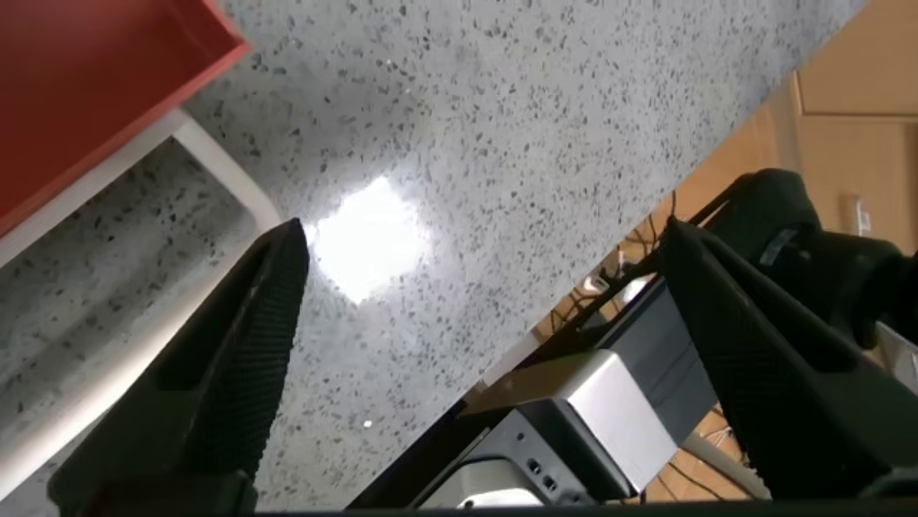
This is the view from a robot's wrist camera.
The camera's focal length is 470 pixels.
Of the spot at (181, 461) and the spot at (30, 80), the spot at (30, 80) is lower.
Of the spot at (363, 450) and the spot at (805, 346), the spot at (363, 450) is lower.
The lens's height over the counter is 19.2 cm.
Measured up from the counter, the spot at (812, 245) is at 2.2 cm.
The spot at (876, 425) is 17.0 cm above the counter.
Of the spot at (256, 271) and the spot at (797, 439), the spot at (256, 271) is lower.
